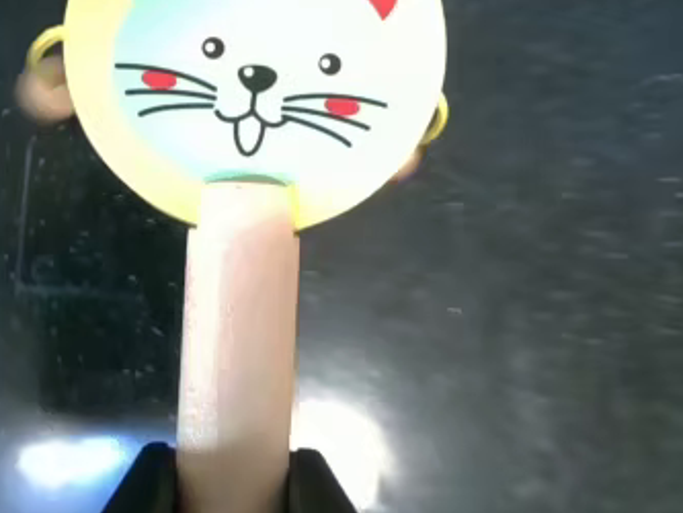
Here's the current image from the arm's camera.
[request] closest to cam between the spot at pixel <329, 48> and the spot at pixel <450, 120>? Answer in JSON.
[reply] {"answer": "spot at pixel <329, 48>"}
[request] For the spot at pixel <279, 202> and the spot at pixel <663, 187>, which is farther from the camera? Answer in JSON.
[reply] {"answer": "spot at pixel <663, 187>"}
[request] Range to the spot at pixel <462, 329>, in cm? Roughly is fine. Answer in JSON.
[reply] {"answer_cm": 17}
[request] Would you say the spot at pixel <478, 76> sits under 10 centimetres away from the camera? Answer in JSON.
[reply] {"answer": false}
[request] Depth estimate for the spot at pixel <638, 290>, please. I need it in cm. Roughly is fine. Answer in JSON.
[reply] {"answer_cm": 18}
